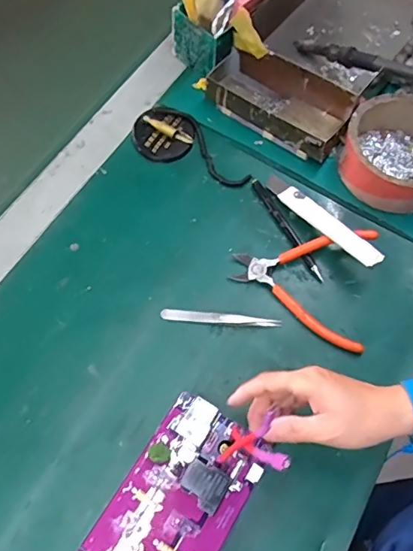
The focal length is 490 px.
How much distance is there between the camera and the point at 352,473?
0.421 m

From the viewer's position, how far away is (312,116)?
54.1 cm

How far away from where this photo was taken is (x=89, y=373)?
457 mm

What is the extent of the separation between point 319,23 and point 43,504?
2.072ft

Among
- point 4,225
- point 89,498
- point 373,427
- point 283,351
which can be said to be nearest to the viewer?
point 373,427

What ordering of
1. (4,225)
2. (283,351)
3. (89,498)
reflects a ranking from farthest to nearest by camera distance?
(4,225)
(283,351)
(89,498)

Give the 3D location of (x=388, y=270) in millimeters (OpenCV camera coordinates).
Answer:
(189, -5, 500)

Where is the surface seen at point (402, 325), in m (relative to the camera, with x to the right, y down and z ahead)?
(0.193, 0.049, 0.473)

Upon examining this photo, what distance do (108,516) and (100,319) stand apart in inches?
7.20

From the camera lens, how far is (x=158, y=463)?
363mm

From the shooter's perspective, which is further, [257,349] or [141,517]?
[257,349]

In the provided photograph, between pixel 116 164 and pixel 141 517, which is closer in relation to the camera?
pixel 141 517

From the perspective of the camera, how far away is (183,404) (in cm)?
38.3

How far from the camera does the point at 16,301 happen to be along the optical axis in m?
0.481

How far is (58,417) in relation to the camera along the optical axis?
1.446 feet

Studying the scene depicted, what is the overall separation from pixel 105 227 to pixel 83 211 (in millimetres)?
29

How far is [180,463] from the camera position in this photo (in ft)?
1.186

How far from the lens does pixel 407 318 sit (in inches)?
18.79

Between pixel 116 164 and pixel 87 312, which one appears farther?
pixel 116 164

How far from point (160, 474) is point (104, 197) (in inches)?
11.67

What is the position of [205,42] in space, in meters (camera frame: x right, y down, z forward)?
(-0.001, -0.263, 0.557)

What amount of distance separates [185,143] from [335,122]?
0.166 meters
